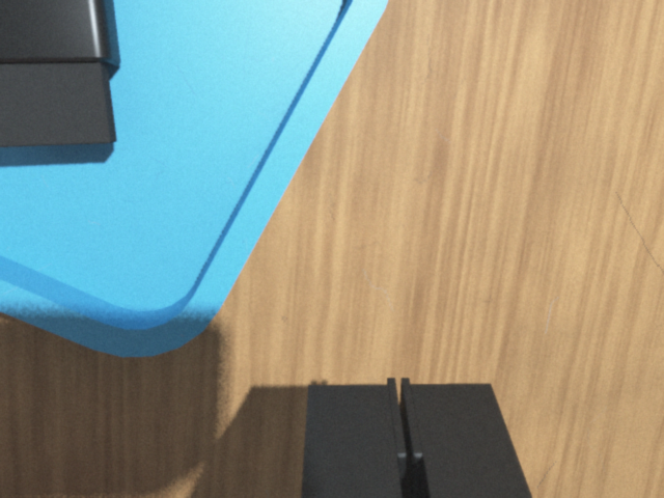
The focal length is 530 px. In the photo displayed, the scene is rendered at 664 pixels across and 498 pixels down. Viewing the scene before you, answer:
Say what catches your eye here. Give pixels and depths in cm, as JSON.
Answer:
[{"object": "tray", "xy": [172, 168], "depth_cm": 11.1}, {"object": "plug", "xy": [57, 72], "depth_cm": 9.3}]

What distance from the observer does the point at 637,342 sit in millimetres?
147

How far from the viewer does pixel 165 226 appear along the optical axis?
0.114 m

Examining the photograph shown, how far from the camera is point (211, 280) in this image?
4.23 inches

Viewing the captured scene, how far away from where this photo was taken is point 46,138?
9.5 cm

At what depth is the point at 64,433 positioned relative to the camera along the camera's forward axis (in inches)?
4.87

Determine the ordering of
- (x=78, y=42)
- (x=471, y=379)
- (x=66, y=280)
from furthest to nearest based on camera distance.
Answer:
(x=471, y=379) → (x=66, y=280) → (x=78, y=42)

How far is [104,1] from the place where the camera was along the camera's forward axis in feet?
0.303

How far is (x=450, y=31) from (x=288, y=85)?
0.039 meters

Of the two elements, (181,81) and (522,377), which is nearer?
(181,81)

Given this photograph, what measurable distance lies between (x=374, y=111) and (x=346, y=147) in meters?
0.010

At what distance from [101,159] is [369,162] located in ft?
0.188

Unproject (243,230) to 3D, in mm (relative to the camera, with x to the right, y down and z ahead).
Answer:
(-18, -4, 106)

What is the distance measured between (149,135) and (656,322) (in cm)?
13.9

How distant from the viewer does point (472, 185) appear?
127mm

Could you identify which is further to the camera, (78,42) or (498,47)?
(498,47)

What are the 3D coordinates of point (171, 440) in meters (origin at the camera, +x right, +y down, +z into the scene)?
(-0.039, 0.046, 0.129)

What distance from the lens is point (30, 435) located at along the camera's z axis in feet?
0.401
